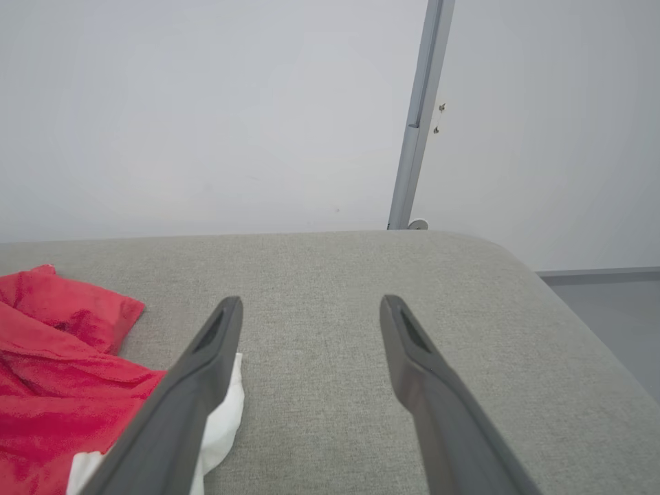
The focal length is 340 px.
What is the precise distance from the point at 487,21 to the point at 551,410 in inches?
23.10

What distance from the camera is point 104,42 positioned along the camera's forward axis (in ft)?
1.468

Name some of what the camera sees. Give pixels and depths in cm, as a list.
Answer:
- grey floor [654, 323]: 87.5 cm
- grey metal post [417, 117]: 62.9 cm
- garment [2, 358]: 20.6 cm

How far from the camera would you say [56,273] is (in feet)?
1.114

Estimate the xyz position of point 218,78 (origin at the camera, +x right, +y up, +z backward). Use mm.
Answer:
(-162, 244, -500)

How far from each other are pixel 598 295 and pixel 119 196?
119.6 centimetres

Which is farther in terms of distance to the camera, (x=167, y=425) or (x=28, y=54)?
(x=28, y=54)

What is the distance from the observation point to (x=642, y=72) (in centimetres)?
68.4

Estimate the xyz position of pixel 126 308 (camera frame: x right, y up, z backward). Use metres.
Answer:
(-0.172, -0.051, -0.273)

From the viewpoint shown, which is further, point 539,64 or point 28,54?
point 539,64

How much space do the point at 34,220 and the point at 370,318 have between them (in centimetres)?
58.7

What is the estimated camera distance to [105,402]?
197 millimetres

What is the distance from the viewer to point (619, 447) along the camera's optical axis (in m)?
0.235

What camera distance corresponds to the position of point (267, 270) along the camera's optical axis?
1.210ft

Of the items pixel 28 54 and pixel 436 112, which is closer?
pixel 28 54

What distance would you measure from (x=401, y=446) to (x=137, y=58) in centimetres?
55.9

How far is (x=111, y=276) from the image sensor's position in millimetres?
340

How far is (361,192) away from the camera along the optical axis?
2.091ft
